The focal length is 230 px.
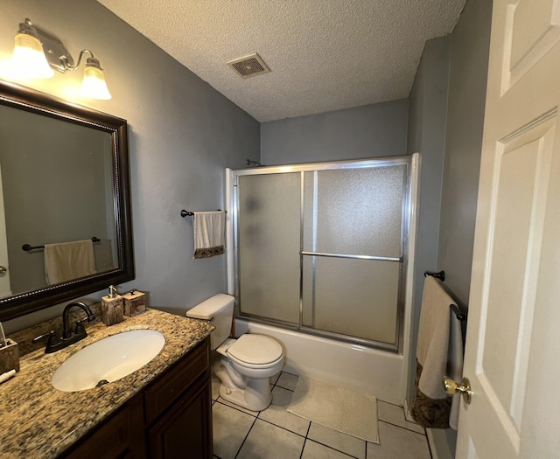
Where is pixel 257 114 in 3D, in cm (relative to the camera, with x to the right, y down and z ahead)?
(-24, -123, 248)

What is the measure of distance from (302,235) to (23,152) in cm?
173

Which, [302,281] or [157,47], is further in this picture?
[302,281]

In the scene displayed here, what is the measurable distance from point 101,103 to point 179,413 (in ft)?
5.05

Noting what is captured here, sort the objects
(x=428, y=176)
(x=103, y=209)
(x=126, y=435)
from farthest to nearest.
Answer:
(x=428, y=176) > (x=103, y=209) > (x=126, y=435)

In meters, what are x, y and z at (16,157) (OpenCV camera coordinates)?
(-1.05, -0.29, 0.93)

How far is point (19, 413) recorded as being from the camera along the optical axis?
2.19ft

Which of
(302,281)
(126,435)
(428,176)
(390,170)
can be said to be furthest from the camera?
(302,281)

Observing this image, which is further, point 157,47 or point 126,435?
point 157,47

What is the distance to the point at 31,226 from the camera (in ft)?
3.22

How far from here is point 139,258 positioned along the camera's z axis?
1419 millimetres

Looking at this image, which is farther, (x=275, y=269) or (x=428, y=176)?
(x=275, y=269)

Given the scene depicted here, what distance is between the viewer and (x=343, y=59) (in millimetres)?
1586

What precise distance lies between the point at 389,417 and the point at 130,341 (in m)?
1.80

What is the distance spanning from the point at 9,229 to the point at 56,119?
51 cm

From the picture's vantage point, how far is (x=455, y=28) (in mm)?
1304

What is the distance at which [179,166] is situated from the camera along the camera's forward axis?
1.68 m

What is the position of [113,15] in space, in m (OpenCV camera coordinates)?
(-0.89, -1.14, 1.24)

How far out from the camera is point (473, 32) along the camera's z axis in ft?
3.51

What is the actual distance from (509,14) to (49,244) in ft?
5.78

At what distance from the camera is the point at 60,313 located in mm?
1082

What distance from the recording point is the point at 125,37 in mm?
1301

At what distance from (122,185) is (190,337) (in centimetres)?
89
